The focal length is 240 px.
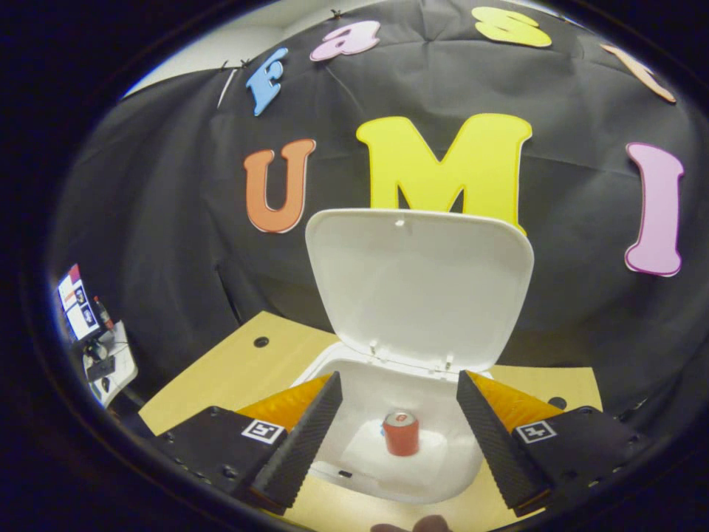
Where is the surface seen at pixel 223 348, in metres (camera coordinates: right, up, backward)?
(-0.457, -0.297, -0.661)

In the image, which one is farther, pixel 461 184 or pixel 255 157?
pixel 255 157

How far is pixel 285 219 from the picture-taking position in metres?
0.638

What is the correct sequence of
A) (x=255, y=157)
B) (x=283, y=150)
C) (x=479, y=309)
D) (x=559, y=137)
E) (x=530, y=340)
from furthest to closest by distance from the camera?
(x=255, y=157), (x=283, y=150), (x=530, y=340), (x=559, y=137), (x=479, y=309)

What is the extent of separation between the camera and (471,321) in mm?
178

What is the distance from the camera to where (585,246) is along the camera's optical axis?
0.269m

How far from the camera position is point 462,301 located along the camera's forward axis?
6.80 inches

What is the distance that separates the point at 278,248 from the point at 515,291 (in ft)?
2.132

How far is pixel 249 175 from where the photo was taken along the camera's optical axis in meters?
0.678

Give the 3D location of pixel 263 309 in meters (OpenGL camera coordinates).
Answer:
(-0.371, -0.191, -0.887)

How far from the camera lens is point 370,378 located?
0.278 meters

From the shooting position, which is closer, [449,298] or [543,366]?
[449,298]

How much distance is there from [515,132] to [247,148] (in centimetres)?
77.5

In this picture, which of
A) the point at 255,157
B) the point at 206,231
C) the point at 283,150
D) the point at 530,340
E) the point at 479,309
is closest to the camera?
the point at 479,309

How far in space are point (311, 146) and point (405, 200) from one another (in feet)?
1.008

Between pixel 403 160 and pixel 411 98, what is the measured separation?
6.62 inches

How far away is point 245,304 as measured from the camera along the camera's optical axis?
0.945 metres

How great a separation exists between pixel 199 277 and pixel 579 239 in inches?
48.78

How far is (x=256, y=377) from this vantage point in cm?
54.7

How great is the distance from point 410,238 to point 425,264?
2.5cm

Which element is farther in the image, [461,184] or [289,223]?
[289,223]

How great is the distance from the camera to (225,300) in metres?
0.979

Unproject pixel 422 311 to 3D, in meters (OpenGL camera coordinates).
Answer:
(0.058, -0.045, -0.199)
